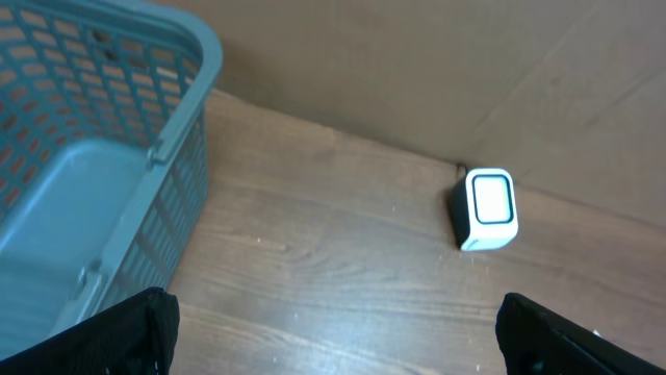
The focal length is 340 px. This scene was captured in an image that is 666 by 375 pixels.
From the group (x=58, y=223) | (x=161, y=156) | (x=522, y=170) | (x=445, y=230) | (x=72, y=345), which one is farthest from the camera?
(x=522, y=170)

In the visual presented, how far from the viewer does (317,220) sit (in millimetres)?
570

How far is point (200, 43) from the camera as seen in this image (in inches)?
12.61

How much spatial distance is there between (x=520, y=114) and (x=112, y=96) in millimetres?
595

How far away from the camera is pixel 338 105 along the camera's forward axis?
617 mm

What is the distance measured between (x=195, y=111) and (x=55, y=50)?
0.238 m

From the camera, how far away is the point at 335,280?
20.75 inches

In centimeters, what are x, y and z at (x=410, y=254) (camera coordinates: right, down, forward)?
(13.0, 11.2, 57.1)

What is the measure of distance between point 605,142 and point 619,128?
3.3cm

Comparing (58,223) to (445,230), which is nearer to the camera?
(58,223)

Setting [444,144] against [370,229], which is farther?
[444,144]

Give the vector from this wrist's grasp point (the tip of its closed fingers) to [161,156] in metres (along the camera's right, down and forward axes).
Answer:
(-0.136, -0.059, 0.173)

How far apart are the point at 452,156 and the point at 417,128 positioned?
0.330 ft

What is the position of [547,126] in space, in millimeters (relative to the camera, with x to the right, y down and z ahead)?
(347, -100, 543)

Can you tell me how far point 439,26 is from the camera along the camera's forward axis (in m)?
0.445

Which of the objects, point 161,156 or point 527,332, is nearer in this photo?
point 527,332

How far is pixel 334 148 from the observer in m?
0.646

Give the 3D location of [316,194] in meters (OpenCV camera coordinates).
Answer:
(-0.029, 0.011, 0.593)

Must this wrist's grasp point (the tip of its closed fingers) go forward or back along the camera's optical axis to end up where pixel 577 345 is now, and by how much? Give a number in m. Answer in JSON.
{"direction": "back", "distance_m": 0.029}

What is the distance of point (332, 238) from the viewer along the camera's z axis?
0.559 m

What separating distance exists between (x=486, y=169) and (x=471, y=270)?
174 millimetres

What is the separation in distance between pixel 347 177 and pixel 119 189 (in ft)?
1.221

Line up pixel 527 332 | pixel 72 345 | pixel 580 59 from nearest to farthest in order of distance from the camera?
pixel 72 345, pixel 527 332, pixel 580 59

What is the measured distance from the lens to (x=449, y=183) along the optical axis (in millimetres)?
656

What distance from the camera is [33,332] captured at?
41.9 centimetres

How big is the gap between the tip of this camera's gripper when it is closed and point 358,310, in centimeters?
44.5

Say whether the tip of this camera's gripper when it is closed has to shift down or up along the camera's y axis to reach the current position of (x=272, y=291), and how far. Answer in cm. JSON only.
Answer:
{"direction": "down", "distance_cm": 11.9}
